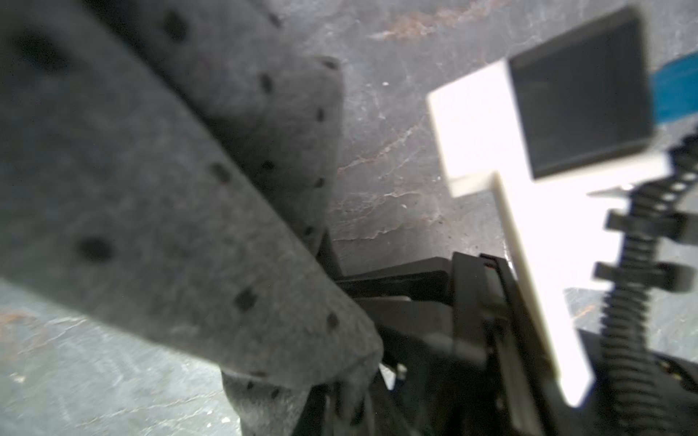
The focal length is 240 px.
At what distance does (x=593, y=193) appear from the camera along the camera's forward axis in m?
0.07

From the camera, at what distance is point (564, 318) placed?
0.232 ft

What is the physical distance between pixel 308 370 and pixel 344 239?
7.9cm

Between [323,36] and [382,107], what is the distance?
1.67 inches

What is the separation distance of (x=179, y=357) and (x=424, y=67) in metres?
0.20

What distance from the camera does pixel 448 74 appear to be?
13.7 cm

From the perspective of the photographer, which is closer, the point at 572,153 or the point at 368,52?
the point at 572,153

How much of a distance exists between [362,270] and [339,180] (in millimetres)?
54

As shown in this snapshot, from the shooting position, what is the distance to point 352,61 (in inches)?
4.83

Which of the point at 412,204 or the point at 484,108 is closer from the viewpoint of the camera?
the point at 484,108

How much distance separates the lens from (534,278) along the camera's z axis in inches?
2.78

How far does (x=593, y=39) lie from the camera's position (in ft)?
0.19

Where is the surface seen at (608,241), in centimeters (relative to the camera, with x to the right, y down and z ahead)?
(7.4, 0.6, 6.9)

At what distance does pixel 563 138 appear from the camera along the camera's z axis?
0.06 m

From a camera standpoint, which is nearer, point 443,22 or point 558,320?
point 558,320

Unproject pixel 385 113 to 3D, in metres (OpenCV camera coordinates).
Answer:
(0.021, -0.054, 0.133)

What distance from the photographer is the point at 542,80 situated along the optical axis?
0.06 metres

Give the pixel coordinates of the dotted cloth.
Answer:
[211,211]
